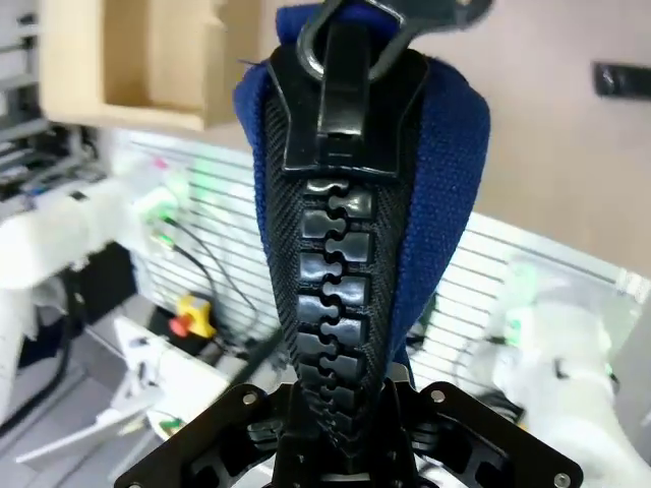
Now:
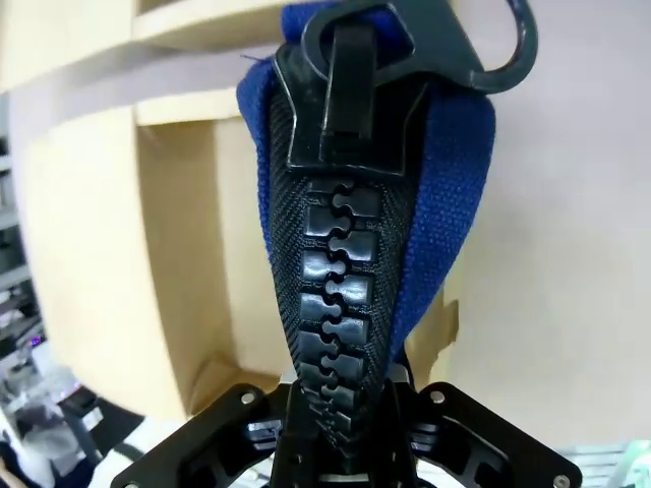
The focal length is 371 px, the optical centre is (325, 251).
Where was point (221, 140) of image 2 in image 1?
out of view
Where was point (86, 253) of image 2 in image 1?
[81, 18]
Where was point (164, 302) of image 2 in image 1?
[111, 33]
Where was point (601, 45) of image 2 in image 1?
out of view
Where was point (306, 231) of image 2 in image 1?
moved
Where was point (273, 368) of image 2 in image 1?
[172, 99]
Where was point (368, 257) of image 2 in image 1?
moved
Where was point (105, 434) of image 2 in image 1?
[89, 279]
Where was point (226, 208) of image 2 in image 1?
out of view
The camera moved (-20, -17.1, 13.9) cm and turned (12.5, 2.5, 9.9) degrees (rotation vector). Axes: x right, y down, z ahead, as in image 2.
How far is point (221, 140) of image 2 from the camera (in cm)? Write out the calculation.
In image 1: out of view, so can't triangulate
Depth by eye ~ 26.8 cm
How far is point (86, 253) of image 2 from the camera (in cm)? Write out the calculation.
In image 1: (81, 18)
Lens distortion: too large to triangulate
Depth by eye ~ 24.2 cm
